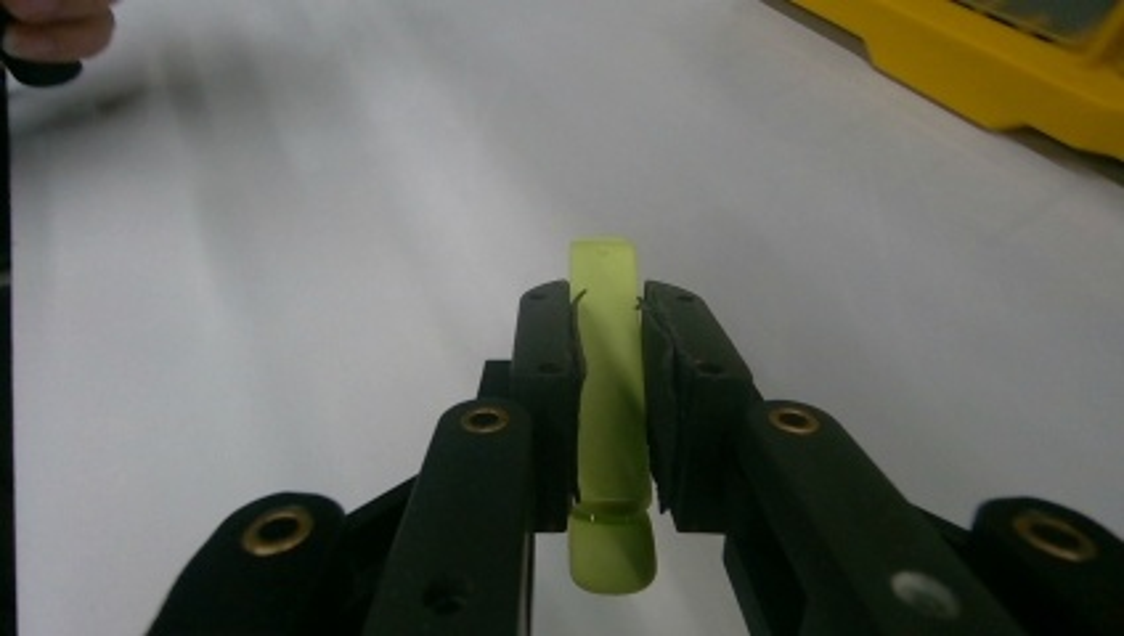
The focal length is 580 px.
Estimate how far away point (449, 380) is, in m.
0.17
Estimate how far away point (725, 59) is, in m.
0.23
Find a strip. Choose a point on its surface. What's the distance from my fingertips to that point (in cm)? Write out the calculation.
Where the fingertips would meet: pixel (606, 351), depth ≈ 11.2 cm
Strip: pixel (611, 398), depth ≈ 9.1 cm
Ahead = object depth − fingertip depth = 9.1 − 11.2 = -2.1 cm
Right of the fingertips ≈ -0.1 cm
Down from the fingertips ≈ 0.6 cm
Straight-line distance = √(ahead² + right² + down²) = √((-2.1)² + (-0.1)² + 0.6²) = 2.2 cm
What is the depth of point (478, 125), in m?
0.23
